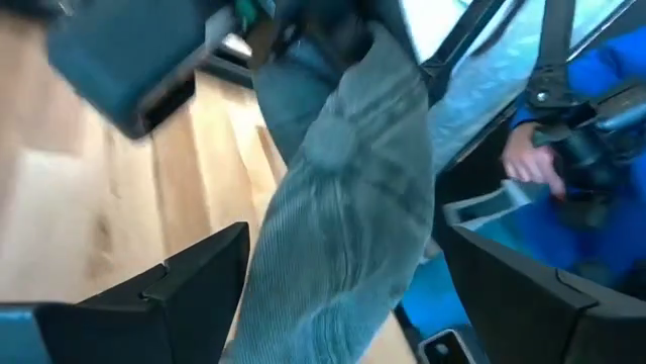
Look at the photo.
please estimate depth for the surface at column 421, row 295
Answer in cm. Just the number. 80.8
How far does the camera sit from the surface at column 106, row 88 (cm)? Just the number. 8.1
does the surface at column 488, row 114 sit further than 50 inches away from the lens Yes.
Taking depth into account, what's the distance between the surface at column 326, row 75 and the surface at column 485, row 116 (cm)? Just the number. 248.4
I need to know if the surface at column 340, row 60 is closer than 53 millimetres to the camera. No.
